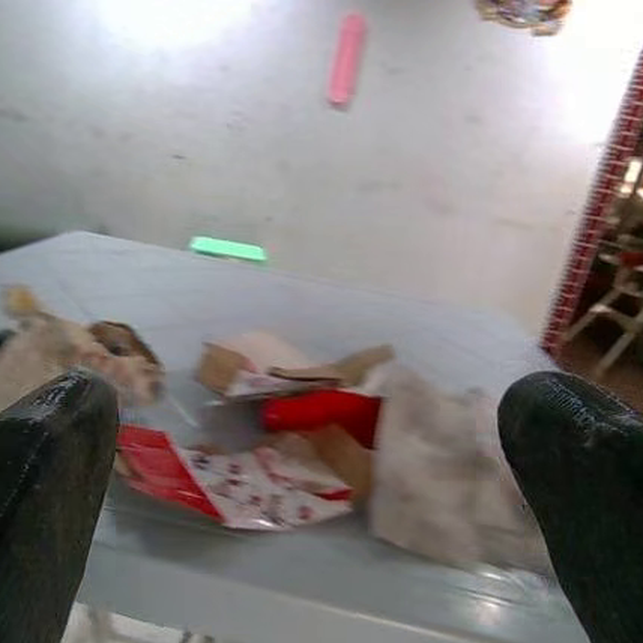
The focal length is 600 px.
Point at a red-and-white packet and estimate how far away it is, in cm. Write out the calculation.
Pixel: (262, 489)
Endpoints: (129, 469), (351, 502)
Span in the image = √((351 - 129)² + (502 - 469)²) = 224 px
Real span ≈ 14.5 cm
Depth = focal length × real span / span in the image = 600 × 14.5 / 224 = 38.8 cm
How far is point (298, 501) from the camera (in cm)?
39.4
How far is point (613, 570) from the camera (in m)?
0.073
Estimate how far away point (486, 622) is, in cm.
33.0
